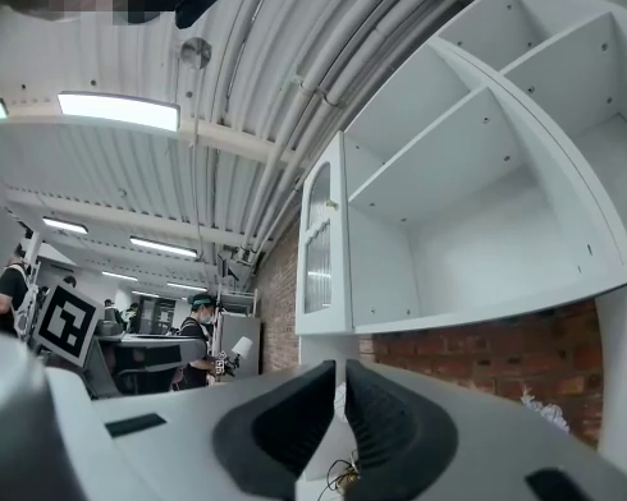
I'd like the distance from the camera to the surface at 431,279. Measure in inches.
approximately 18.5 inches
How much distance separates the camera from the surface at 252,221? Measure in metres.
approximately 2.394 metres
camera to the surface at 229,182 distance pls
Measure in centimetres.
approximately 231.8 centimetres
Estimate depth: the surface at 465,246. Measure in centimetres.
approximately 39.9 centimetres
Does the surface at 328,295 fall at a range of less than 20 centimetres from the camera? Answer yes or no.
no
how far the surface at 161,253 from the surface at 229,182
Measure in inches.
approximately 104.9 inches
